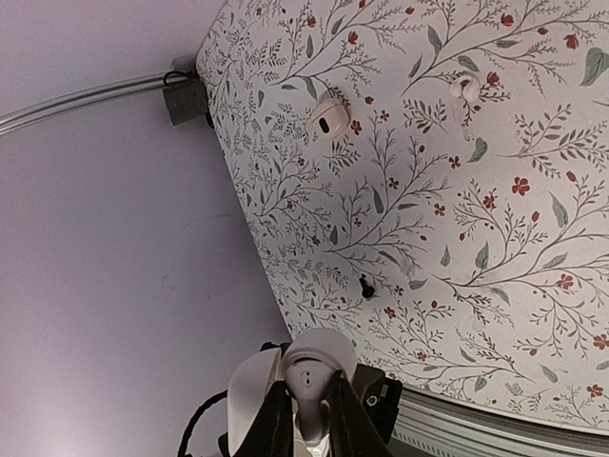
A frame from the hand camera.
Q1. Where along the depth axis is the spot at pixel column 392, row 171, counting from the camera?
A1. 34.8 centimetres.

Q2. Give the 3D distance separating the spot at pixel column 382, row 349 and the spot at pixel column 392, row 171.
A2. 28.0 centimetres.

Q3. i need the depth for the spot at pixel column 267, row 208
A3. 60.6 centimetres.

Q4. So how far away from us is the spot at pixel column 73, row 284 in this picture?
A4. 55.0 centimetres.

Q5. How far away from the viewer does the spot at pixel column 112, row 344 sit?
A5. 58.1 centimetres.

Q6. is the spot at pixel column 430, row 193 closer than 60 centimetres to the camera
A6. Yes.

